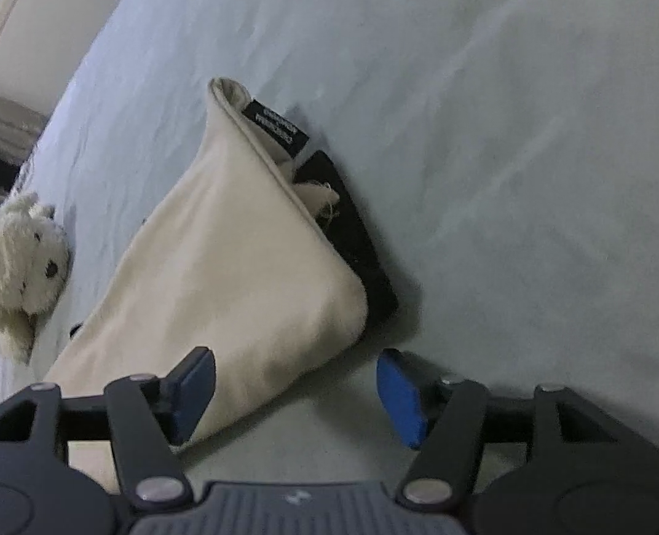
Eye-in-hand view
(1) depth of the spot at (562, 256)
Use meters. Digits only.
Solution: 0.135
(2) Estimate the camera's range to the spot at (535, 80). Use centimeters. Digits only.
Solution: 15.6
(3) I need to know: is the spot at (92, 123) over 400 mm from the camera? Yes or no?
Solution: Yes
